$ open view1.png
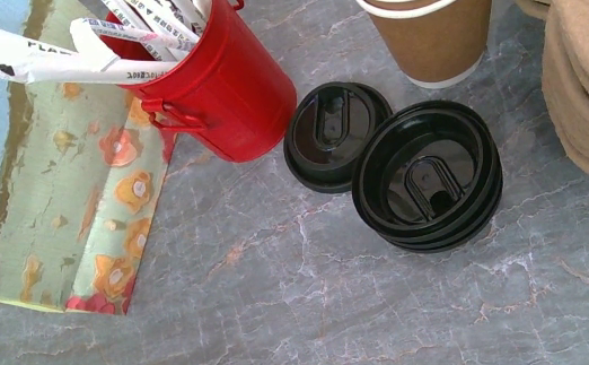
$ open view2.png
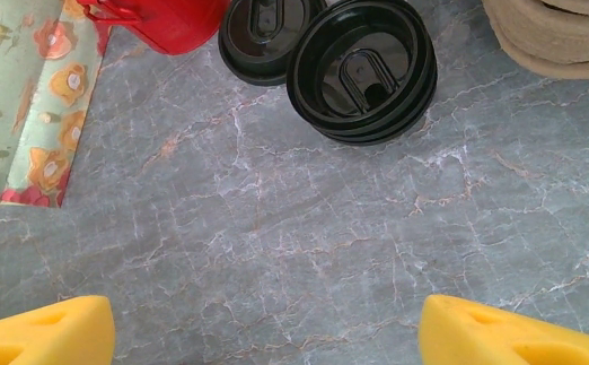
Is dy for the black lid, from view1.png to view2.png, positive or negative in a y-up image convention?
positive
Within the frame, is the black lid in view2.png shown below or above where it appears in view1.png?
above
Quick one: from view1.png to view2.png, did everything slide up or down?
up
